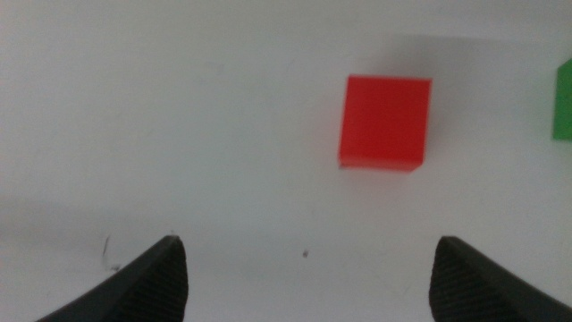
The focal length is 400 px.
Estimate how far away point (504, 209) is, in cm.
27.1
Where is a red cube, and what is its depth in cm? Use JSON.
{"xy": [384, 121], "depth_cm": 24.4}
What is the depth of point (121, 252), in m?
0.305
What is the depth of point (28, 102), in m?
0.328
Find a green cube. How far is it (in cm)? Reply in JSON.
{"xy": [564, 101], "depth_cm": 26.5}
